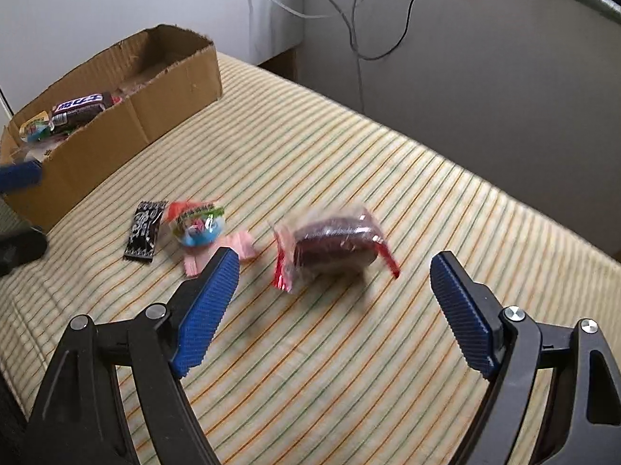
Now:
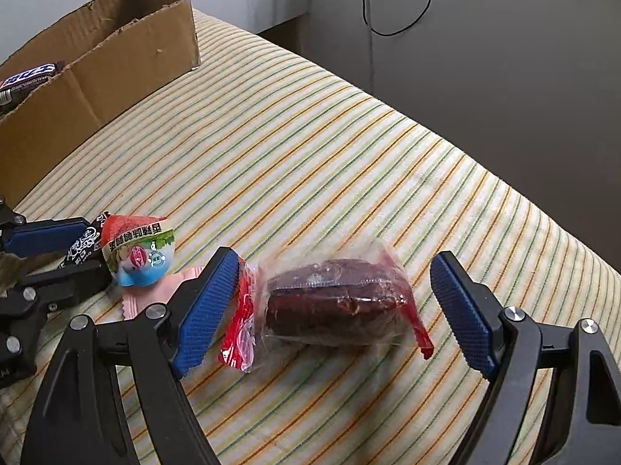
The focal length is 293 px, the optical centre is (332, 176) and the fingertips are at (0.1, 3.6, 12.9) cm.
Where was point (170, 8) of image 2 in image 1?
[201, 53]
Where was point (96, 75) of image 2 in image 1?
[148, 104]
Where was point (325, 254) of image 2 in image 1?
[329, 214]
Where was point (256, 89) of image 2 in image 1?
[270, 112]
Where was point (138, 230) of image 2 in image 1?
[198, 208]
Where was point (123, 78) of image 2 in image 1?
[167, 107]
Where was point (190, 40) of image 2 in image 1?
[215, 76]
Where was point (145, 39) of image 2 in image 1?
[184, 77]
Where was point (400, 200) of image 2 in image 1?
[377, 181]
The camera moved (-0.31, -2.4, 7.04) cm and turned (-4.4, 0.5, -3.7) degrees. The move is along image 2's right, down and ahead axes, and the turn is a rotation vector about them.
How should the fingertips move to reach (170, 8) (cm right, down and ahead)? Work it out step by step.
Match in image 1: (201, 53)
Lens distortion: too large to triangulate
Estimated depth: about 15.5 cm
Right of the camera: about -11.2 cm
Down from the camera: about -11.7 cm
Offset = (right, down, depth) - fingertips = (-11.2, -11.7, 15.5) - (0.1, 3.6, 12.9) = (-11.3, -15.3, 2.6) cm
If I closed now, would that point be between the fingertips? no
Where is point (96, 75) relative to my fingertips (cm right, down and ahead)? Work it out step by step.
Match in image 1: (148, 104)
Lens distortion: too large to triangulate
Estimated depth: about 13.6 cm
Right of the camera: about -15.5 cm
Down from the camera: about -6.7 cm
Offset = (right, down, depth) - fingertips = (-15.5, -6.7, 13.6) - (0.1, 3.6, 12.9) = (-15.6, -10.3, 0.7) cm
If I closed now, would that point be between the fingertips? no
